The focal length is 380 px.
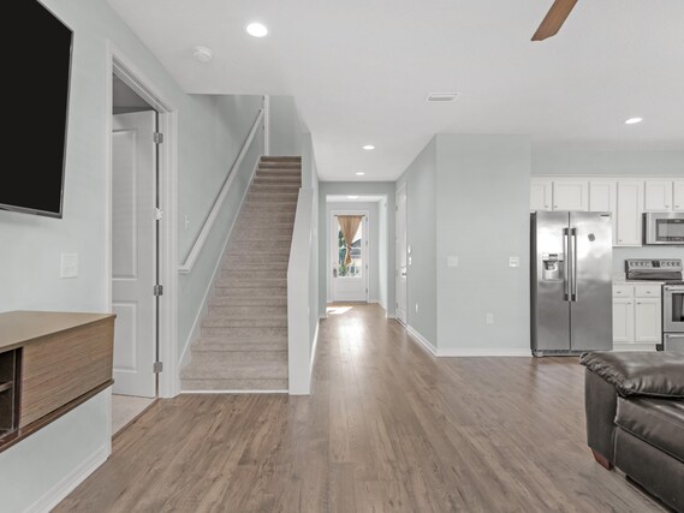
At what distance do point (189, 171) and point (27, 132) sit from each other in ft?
6.32

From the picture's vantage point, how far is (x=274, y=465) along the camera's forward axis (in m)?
2.07

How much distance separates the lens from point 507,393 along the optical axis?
3.21 meters

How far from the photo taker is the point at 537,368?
397 centimetres

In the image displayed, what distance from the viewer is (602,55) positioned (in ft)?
9.00

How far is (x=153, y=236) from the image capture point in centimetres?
296

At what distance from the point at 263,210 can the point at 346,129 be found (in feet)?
4.93

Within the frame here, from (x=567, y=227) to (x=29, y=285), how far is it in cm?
488

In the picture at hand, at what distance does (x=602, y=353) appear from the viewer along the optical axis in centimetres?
211

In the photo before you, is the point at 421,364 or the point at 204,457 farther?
the point at 421,364

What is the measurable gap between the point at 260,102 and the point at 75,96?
15.6 feet

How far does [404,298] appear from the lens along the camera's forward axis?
6485mm

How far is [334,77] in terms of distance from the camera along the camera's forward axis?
3.05 metres

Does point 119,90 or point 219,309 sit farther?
point 219,309

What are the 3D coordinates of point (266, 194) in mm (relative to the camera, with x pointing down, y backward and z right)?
(-852, -5212, -1035)

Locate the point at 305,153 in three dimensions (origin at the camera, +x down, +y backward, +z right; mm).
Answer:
(-1141, -4225, -400)

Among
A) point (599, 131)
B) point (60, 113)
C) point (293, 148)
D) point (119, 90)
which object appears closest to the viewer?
point (60, 113)

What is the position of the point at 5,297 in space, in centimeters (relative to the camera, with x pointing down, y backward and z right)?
(16, -152, -135)

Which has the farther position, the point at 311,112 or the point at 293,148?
the point at 293,148

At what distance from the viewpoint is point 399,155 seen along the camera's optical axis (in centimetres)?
543

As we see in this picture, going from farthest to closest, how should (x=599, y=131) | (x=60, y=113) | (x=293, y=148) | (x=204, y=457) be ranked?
(x=293, y=148) > (x=599, y=131) > (x=204, y=457) > (x=60, y=113)

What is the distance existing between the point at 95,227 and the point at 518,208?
4.20 m

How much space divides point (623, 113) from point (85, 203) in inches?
185
